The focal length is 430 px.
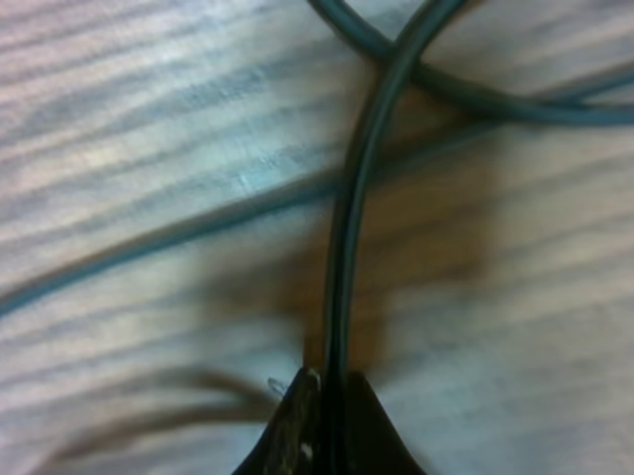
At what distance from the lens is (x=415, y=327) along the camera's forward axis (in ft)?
0.31

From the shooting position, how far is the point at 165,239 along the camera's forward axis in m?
0.09

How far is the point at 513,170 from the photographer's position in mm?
83

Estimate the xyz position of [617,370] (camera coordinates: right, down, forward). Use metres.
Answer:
(0.069, 0.031, 0.094)

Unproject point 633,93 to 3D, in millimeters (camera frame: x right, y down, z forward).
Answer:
(60, -27, 77)

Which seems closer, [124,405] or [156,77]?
[156,77]

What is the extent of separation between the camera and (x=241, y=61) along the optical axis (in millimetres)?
81

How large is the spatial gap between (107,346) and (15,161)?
0.145 feet

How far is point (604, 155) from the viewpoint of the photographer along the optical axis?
0.08m

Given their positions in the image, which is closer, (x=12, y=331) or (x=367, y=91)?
(x=367, y=91)

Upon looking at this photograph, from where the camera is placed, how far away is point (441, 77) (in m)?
0.08

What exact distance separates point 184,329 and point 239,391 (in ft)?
0.07

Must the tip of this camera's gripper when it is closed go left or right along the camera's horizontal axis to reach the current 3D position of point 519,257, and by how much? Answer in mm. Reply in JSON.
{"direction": "right", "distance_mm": 38}

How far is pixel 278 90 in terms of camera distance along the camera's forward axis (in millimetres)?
82

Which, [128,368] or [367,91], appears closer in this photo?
[367,91]

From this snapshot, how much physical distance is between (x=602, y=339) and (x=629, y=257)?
0.02 metres

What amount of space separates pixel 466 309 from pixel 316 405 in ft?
0.13

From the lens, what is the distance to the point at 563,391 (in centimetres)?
9.7

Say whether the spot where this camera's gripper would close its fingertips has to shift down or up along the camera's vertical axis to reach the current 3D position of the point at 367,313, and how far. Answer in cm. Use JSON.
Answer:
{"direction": "up", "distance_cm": 1.8}

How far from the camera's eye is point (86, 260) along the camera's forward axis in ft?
0.31

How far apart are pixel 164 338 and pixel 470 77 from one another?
0.09m

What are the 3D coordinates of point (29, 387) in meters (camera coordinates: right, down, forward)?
(-0.069, 0.036, 0.106)

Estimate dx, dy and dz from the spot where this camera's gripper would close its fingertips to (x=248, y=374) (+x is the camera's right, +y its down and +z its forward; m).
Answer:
(-0.021, -0.003, 0.006)

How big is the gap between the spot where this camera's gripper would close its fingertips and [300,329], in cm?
1.6

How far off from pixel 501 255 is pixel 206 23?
0.07 m
